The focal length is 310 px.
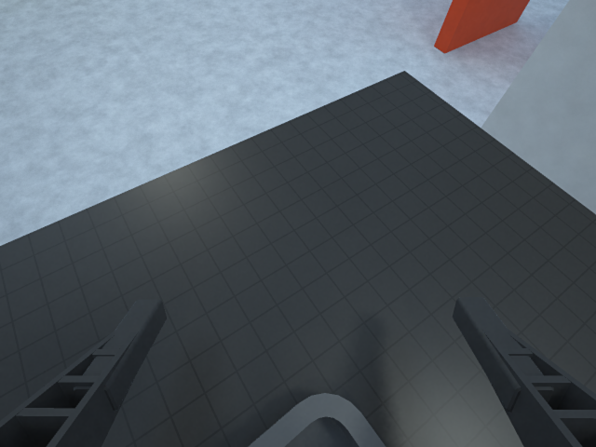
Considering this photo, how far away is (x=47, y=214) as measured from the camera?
0.955m

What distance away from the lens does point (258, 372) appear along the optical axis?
14.1 cm

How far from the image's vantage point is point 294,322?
153 mm

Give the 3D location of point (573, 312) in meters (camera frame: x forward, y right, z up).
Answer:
(0.160, 0.141, -0.045)

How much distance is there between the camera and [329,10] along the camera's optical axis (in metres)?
1.640

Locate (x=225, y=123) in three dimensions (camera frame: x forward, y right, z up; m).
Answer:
(1.185, -0.273, 0.378)

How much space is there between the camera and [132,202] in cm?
18.5

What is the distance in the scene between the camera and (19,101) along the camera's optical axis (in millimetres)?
1204

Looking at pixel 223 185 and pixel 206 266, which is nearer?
pixel 206 266

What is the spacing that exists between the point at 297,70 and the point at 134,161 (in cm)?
77.9

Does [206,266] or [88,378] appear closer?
[88,378]

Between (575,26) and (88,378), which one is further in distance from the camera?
(575,26)

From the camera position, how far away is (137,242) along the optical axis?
0.562ft

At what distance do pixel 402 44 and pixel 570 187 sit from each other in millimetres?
1324

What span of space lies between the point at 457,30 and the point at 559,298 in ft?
5.314

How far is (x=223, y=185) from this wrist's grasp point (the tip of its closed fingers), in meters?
0.108

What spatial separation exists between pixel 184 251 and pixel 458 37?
5.669 ft

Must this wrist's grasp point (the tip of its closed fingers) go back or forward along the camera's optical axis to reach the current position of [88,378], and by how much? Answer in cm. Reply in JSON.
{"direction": "back", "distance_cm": 3.1}

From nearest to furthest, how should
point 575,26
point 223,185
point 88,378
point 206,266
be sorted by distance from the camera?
point 88,378
point 206,266
point 223,185
point 575,26

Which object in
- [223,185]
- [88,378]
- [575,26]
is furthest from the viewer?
[575,26]

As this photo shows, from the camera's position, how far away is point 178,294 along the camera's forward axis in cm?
15.7

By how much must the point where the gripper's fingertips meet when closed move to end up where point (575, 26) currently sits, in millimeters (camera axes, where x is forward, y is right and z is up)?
(259, 326, 265)

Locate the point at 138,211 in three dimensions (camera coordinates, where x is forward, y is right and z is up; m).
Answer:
(0.181, -0.092, 0.007)

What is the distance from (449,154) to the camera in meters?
0.214

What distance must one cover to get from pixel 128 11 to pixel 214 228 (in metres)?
1.920

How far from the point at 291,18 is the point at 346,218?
1.747 meters

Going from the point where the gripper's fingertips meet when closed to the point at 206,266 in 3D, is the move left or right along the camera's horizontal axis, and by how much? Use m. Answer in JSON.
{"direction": "left", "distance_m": 0.052}
